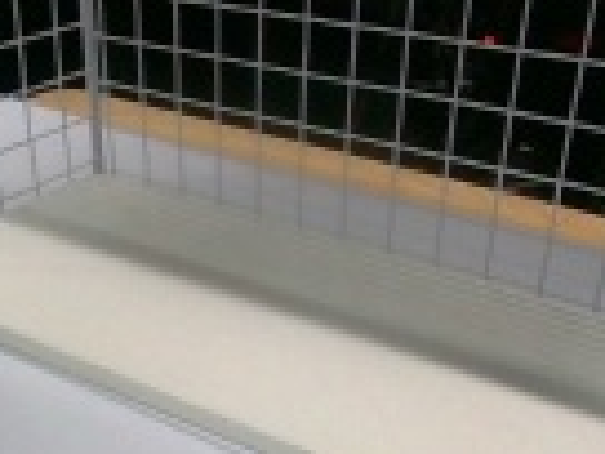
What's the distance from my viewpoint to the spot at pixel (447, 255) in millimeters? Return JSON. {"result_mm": 502}
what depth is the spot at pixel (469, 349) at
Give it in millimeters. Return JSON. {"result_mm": 392}
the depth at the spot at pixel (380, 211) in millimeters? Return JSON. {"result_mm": 555}
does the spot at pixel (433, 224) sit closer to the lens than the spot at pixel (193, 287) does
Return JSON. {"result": false}
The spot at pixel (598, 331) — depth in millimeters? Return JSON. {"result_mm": 408}
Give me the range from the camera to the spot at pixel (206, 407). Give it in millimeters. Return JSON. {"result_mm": 350}
